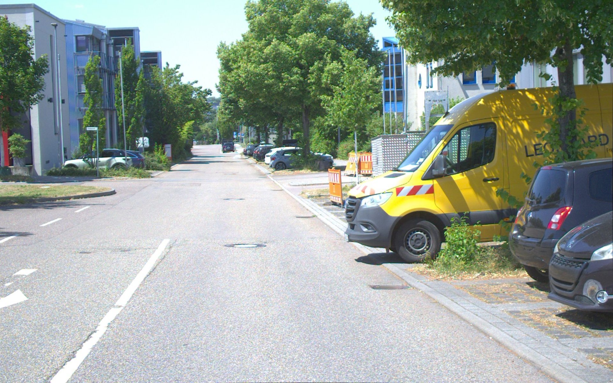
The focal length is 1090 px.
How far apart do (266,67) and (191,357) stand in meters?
56.3

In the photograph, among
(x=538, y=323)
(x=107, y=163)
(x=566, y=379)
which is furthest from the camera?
(x=107, y=163)

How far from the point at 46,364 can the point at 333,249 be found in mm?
11309

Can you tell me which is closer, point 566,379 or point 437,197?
point 566,379

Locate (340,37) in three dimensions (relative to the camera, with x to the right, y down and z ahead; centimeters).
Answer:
(215, -891, 6532)

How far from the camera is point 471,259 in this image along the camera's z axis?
14751mm

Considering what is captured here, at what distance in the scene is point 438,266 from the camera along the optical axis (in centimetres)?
1567

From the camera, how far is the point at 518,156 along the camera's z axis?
1658 cm

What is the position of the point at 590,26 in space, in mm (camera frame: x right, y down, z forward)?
(3681, -2066, 14087)

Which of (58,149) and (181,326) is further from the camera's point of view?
(58,149)

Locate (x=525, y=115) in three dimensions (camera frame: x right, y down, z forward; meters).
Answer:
(3.37, -1.09, 16.65)

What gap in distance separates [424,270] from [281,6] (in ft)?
161

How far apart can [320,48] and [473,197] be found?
46.1m

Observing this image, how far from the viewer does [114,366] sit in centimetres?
880

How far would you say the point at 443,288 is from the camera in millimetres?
13581

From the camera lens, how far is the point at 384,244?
54.5 ft

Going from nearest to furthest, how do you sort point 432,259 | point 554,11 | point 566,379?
point 566,379 < point 554,11 < point 432,259

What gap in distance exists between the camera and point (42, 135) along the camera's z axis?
6264 cm

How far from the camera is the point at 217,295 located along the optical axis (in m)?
13.5

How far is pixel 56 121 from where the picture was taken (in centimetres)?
6438

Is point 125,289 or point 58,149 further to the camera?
point 58,149

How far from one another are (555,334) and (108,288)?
6.63 m

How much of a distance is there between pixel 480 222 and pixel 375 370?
8.40 metres
